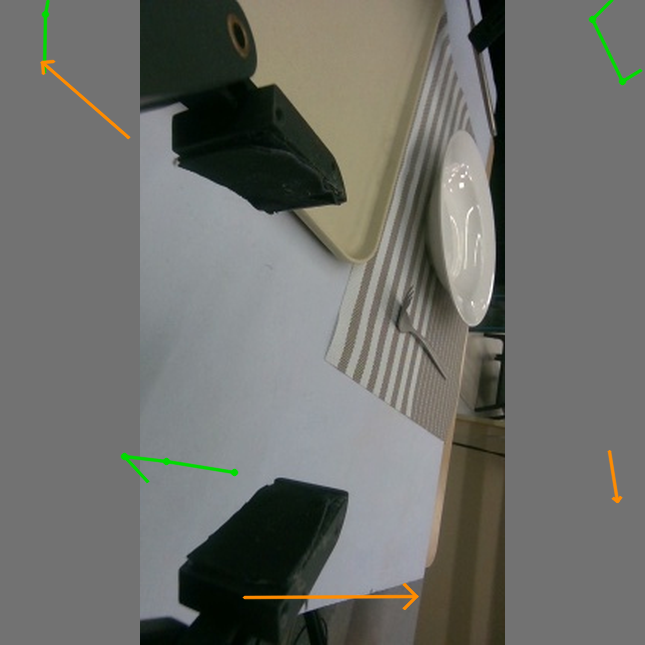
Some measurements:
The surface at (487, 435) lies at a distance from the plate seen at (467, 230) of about 1.242 m.
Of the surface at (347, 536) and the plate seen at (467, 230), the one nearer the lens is the surface at (347, 536).
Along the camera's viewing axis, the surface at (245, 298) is 0.173 m out.
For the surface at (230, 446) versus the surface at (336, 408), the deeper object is the surface at (336, 408).
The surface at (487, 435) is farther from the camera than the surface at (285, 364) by 1.199 m.
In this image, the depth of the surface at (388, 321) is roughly 0.293 m.
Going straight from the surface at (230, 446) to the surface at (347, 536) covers 0.140 m.
